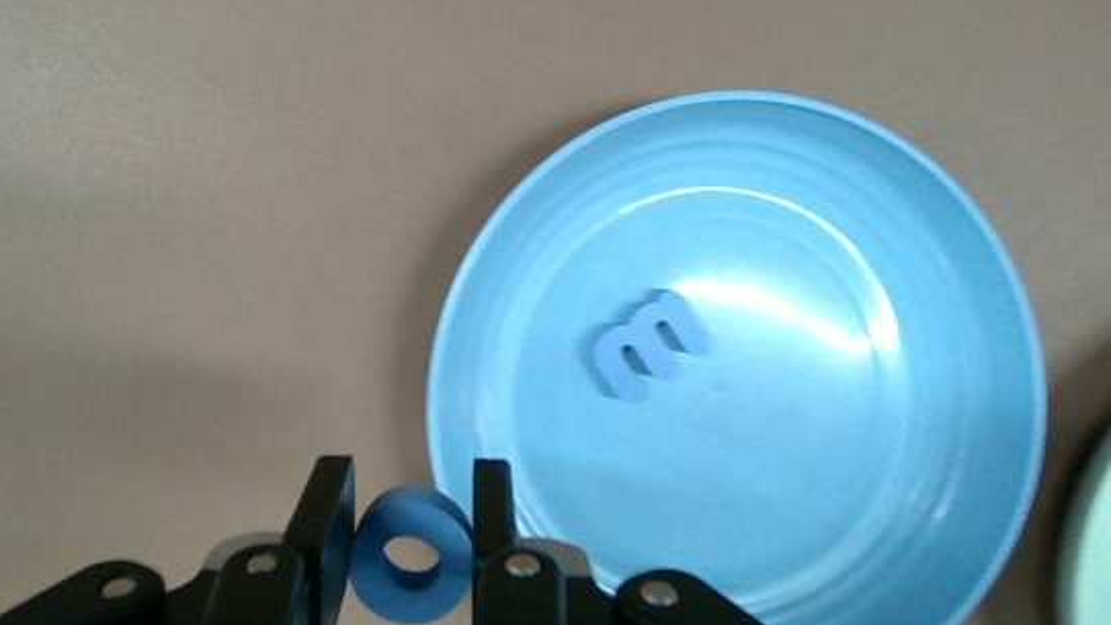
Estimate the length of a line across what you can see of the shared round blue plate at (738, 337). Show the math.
True span ≈ 19.2 cm
Edge pixels: (470, 250), (1038, 470)
Span in pixels = √((1038 - 470)² + (470 - 250)²) = 609 px
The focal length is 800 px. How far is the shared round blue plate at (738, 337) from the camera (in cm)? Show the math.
Distance = focal length · true span / span in pixels = 800 · 19.2 / 609 = 25.2 cm
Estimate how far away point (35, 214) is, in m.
0.261
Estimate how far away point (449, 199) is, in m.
0.268
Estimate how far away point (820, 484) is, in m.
0.267
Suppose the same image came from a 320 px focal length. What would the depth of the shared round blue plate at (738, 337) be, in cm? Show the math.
Distance = focal length · true span / span in pixels = 320 · 19.2 / 609 = 10.1 cm
